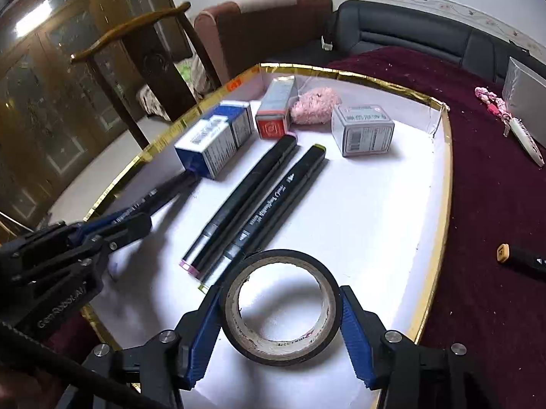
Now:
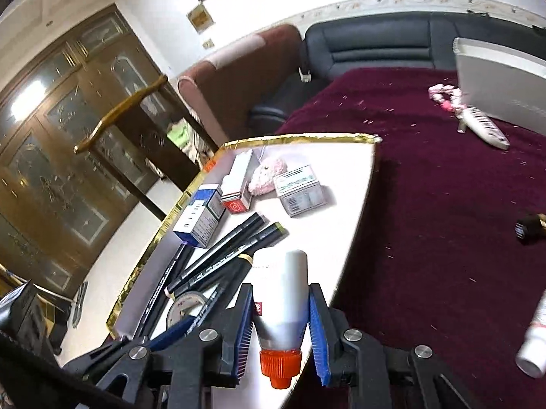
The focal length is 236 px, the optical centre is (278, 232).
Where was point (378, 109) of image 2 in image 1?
[428, 85]
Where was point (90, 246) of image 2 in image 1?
[61, 175]
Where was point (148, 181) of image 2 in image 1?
[134, 117]
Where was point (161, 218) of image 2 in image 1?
[146, 148]
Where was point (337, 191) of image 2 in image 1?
[397, 144]
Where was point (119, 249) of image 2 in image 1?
[90, 182]
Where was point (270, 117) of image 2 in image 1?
hidden
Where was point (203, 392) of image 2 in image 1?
on the gripper
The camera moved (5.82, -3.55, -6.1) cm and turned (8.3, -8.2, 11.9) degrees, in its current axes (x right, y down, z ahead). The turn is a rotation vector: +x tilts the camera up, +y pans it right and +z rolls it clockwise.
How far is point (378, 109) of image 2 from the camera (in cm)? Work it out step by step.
In image 1: (428, 85)
Lens distortion: too large to triangulate
Estimated depth ≈ 32.4 cm
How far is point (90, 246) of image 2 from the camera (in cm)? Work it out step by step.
In image 1: (61, 175)
Lens distortion: too large to triangulate
Estimated depth ≈ 223.3 cm
